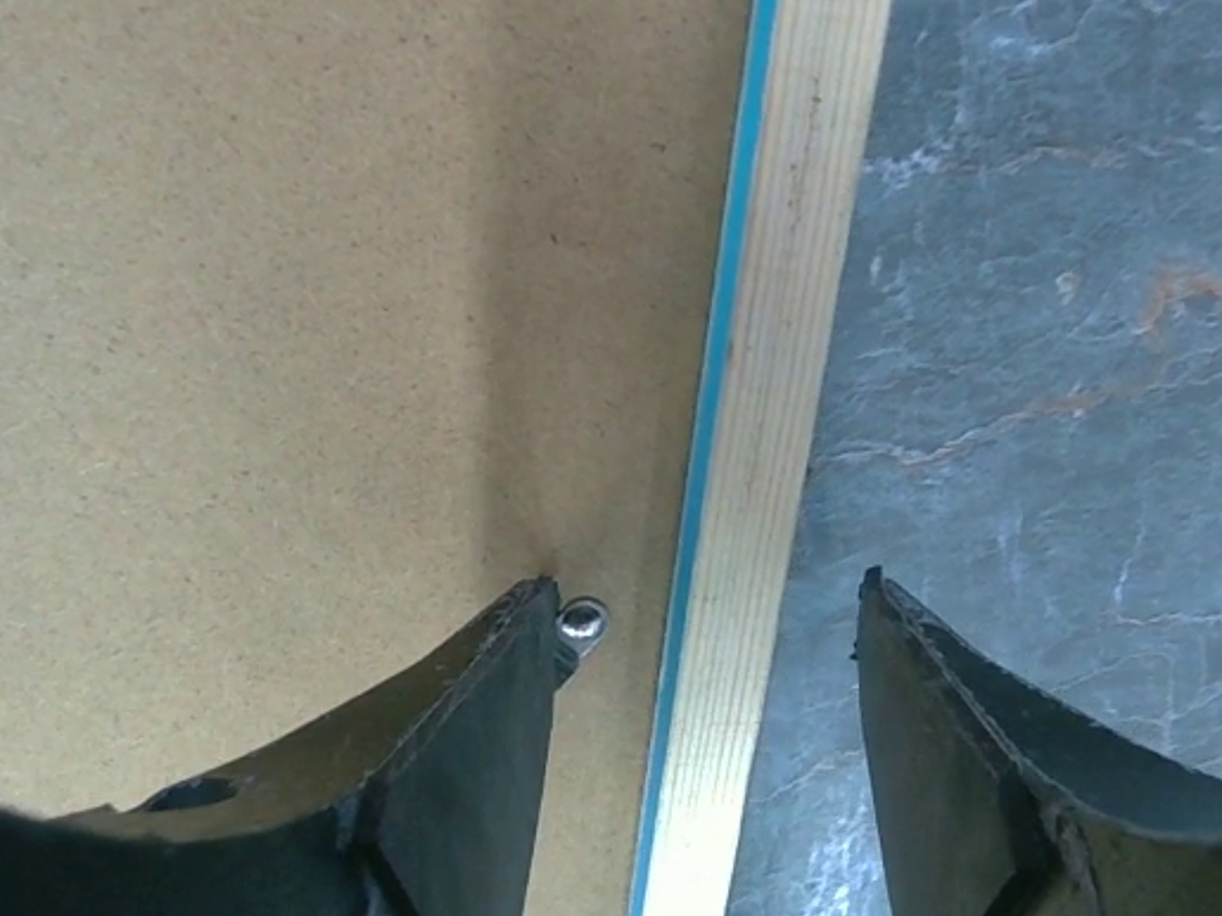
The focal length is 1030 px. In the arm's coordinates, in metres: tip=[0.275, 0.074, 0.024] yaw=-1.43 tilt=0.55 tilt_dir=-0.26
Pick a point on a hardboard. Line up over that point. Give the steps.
Hardboard: pixel (221, 198)
Where the gripper would land: (685, 559)
Offset right in the image: about -0.058 m
Offset up in the image: about 0.058 m
Image right, in the arm's axes = (cos(yaw), sin(yaw)) = (cos(-1.43), sin(-1.43)) = (0.140, -0.990)
Image up, in the arm's axes = (-sin(yaw), cos(yaw)) = (0.990, 0.140)
Move = offset right * image right + offset up * image up = -0.058 * (0.140, -0.990) + 0.058 * (0.990, 0.140) = (0.049, 0.066) m
Target = tip + move = (0.275, 0.074) + (0.049, 0.066) = (0.324, 0.140) m
Length of the move = sqrt(0.049^2 + 0.066^2) = 0.082 m
Already lined up (within 0.02 m)? 0.082 >= 0.02, so no
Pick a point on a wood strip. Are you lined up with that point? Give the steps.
Wood strip: pixel (800, 131)
Where the gripper would land: (685, 559)
Offset right in the image: about 0.016 m
Offset up in the image: about 0.064 m
Image right, in the arm's axes = (cos(yaw), sin(yaw)) = (cos(-1.43), sin(-1.43)) = (0.140, -0.990)
Image up, in the arm's axes = (-sin(yaw), cos(yaw)) = (0.990, 0.140)
Move = offset right * image right + offset up * image up = 0.016 * (0.140, -0.990) + 0.064 * (0.990, 0.140) = (0.066, -0.007) m
Target = tip + move = (0.275, 0.074) + (0.066, -0.007) = (0.341, 0.067) m
Length of the move = sqrt(0.066^2 + (-0.007)^2) = 0.066 m
Lined up (within 0.02 m)? 0.066 >= 0.02, so no
